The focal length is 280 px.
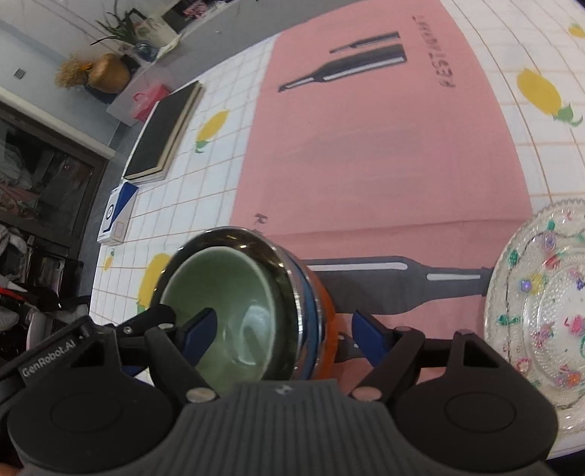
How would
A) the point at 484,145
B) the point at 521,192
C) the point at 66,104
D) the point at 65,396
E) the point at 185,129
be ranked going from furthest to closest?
1. the point at 66,104
2. the point at 185,129
3. the point at 484,145
4. the point at 521,192
5. the point at 65,396

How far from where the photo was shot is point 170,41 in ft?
4.63

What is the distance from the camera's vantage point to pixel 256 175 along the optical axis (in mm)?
317

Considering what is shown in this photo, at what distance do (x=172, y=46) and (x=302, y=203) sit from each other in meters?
1.71

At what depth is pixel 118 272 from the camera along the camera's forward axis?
1.445 ft

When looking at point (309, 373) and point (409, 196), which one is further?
point (409, 196)

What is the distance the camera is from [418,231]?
7.94 inches

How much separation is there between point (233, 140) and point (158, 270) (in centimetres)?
20.7

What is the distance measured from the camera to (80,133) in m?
1.80

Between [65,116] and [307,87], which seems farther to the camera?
[65,116]

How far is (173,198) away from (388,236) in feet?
1.07

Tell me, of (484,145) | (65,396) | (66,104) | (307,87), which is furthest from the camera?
(66,104)

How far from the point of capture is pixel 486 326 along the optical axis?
13.6 centimetres

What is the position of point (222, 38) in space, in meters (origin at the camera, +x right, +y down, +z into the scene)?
(-0.390, -1.141, 1.283)

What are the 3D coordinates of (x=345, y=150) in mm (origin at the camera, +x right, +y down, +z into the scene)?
(52, -84, 262)

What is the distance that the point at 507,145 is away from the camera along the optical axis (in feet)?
0.58

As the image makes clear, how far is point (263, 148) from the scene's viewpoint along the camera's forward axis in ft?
1.07

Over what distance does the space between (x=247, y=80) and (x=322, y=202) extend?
0.963 ft

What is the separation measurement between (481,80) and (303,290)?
269 millimetres

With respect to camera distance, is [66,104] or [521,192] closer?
[521,192]

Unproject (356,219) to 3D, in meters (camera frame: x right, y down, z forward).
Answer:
(0.054, -0.015, 0.233)

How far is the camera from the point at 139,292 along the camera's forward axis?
14.88 inches

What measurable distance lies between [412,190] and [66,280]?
219.2cm
